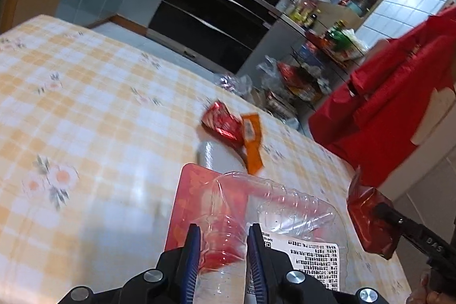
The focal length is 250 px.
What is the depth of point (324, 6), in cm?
177.4
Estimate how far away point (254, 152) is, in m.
0.453
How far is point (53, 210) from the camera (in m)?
0.210
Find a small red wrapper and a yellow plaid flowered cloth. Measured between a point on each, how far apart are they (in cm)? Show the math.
Small red wrapper: at (219, 121), depth ≈ 45.0 cm
Yellow plaid flowered cloth: at (48, 151), depth ≈ 24.6 cm
Difference across the image ≈ 21.7 cm
Depth difference = 45.0 - 24.6 = 20.4 cm
Straight-line distance = √(difference across the image² + depth difference²) = √(21.7² + 20.4²) = 29.8 cm
